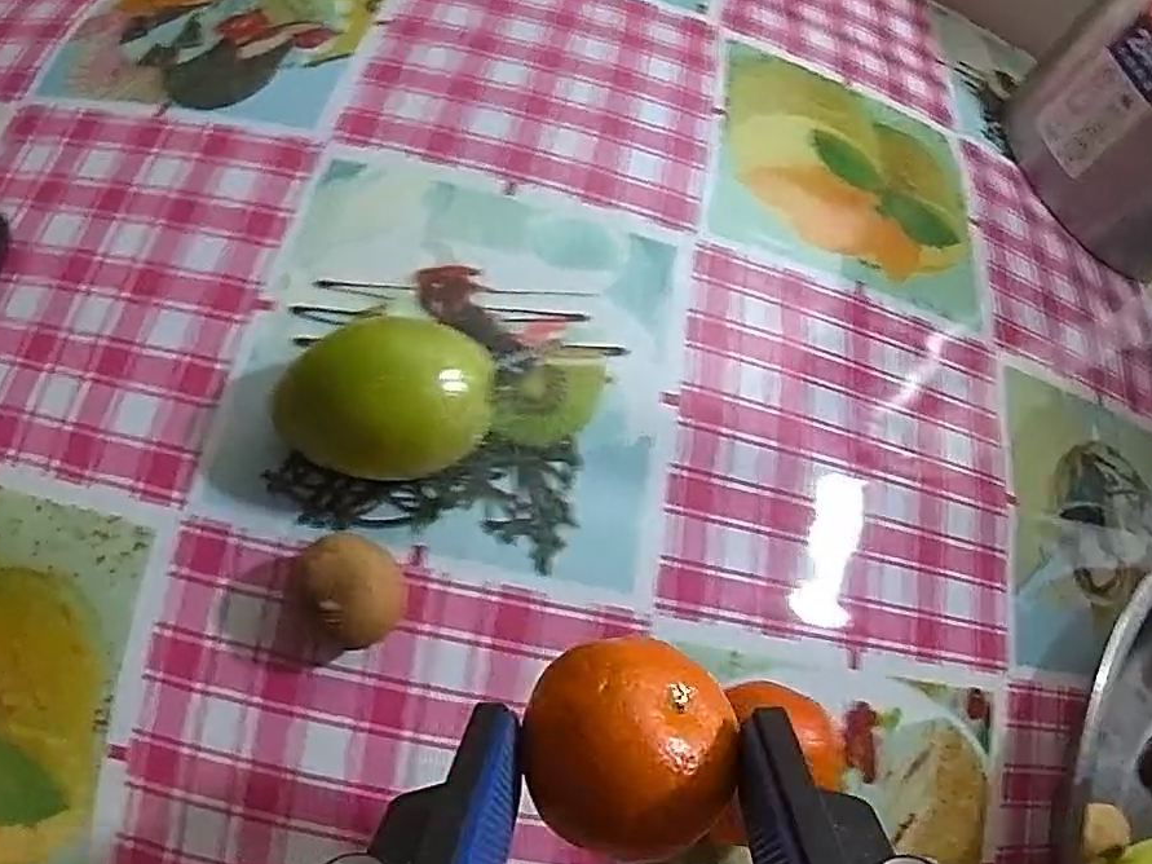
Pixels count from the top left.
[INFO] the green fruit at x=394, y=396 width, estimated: 1.4 inches
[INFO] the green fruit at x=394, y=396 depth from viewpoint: 6.6 inches
